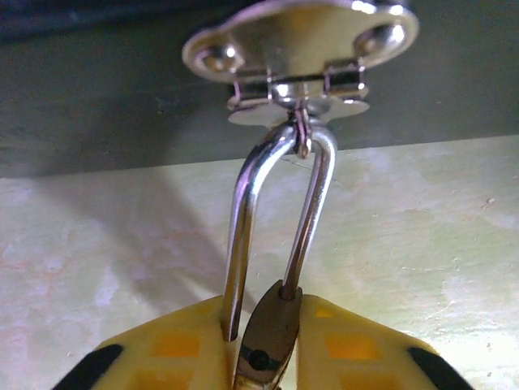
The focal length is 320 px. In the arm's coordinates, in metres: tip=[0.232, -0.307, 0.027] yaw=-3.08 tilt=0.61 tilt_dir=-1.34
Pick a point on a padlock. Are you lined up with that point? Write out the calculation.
Padlock: pixel (242, 213)
Where the gripper would land if it went straight down: (263, 294)
Error right in the picture ≈ -0.001 m
Error up in the picture ≈ 0.023 m
Picture right, in the arm's axes = (cos(yaw), sin(yaw)) = (cos(-3.08), sin(-3.08)) = (-0.998, -0.062)
Picture up, in the arm's axes = (-sin(yaw), cos(yaw)) = (0.062, -0.998)
Move = error right × picture right + error up × picture up = -0.001 × (-0.998, -0.062) + 0.023 × (0.062, -0.998) = (0.002, -0.023) m
New position = tip + move = (0.232, -0.307) + (0.002, -0.023) = (0.234, -0.330) m
Length of the move = √(0.002² + (-0.023)²) = 0.023 m
Lined up (within 0.02 m)? 0.023 ≥ 0.02, so no
